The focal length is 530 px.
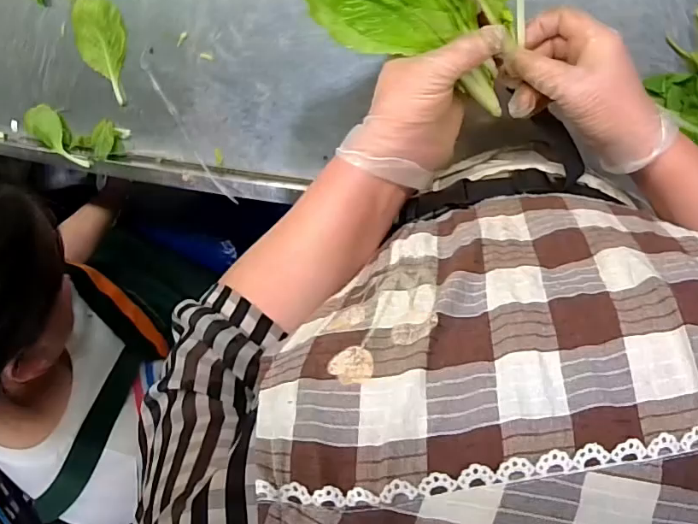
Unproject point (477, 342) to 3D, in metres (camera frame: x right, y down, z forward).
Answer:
(0.056, 0.037, 0.225)

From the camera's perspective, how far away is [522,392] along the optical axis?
202 mm

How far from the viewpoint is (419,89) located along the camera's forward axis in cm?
33.9

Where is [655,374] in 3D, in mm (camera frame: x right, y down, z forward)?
(124, 53, 189)

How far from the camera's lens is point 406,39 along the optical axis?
14.02 inches

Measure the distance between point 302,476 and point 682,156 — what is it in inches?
12.08

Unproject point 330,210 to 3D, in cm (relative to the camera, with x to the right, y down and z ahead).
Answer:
(-1.3, -3.5, 35.2)

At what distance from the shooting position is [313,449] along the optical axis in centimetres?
20.8

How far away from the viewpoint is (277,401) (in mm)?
234

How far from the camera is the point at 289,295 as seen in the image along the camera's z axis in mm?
346

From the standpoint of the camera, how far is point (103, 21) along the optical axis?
52.8 cm

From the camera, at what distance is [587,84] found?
0.31 meters

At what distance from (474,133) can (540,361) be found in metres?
0.37

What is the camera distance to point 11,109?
2.059 ft

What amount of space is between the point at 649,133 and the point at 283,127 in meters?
0.37
